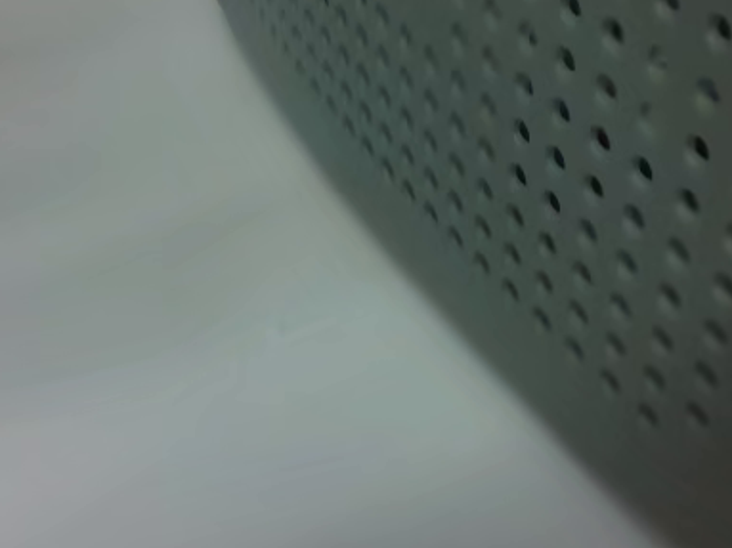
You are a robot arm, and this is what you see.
### How far does the camera sit from pixel (423, 384)?
A. 1.2 inches
B. 5.3 inches
C. 11.1 inches
D. 2.5 inches
C

### In this picture, how far from the camera is pixel (476, 37)?
A. 8.7 inches
B. 4.0 inches
A

### how far away is pixel (612, 338) from the camera in this shot
A. 5.0 inches
B. 8.8 inches
B

### What is the depth value of pixel (132, 289)?
A. 19.4 inches
B. 12.2 inches
B

### Work out how far pixel (69, 346) is from the camera's viewpoint.
A. 6.2 inches
B. 22.1 inches
C. 11.7 inches
C

### what depth is pixel (333, 289) at
A. 23.3 inches
B. 12.1 inches
C. 44.9 inches
D. 86.4 inches
B

### distance from camera to pixel (574, 134)?
A. 3.4 inches
B. 8.1 inches
C. 5.2 inches
B

